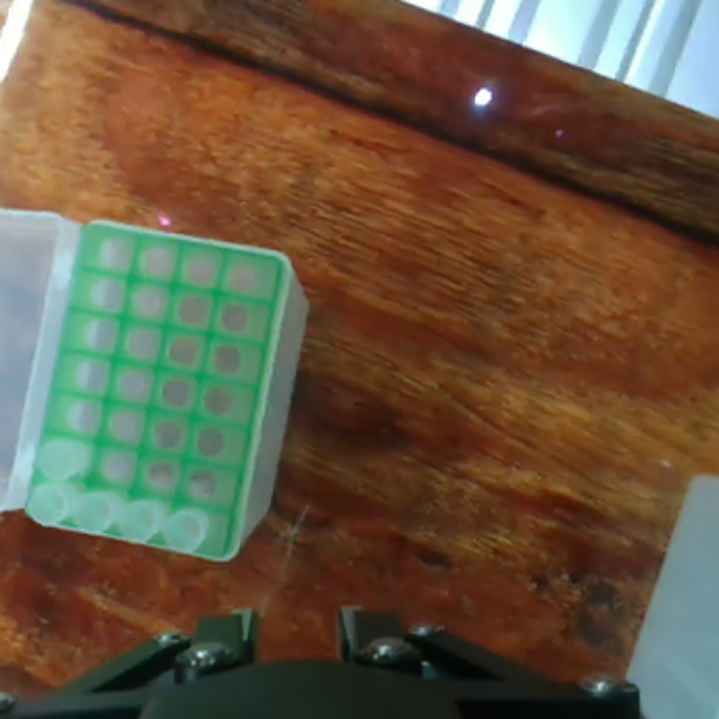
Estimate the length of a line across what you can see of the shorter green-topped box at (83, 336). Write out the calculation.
True span ~ 12.1 cm
Edge pixels: (48, 523), (105, 222)
Apparent span = sqrt((105 - 48)**2 + (523 - 222)**2) = 306 px
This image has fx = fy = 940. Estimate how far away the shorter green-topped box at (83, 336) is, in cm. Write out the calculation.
Distance from the camera = focal length * true span / apparent span = 940 * 12.1 / 306 = 37.2 cm
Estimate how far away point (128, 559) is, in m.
0.510
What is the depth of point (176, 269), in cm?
37.5
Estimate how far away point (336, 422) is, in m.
0.506
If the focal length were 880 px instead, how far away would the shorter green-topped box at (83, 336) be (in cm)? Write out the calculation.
Distance from the camera = focal length * true span / apparent span = 880 * 12.1 / 306 = 34.8 cm
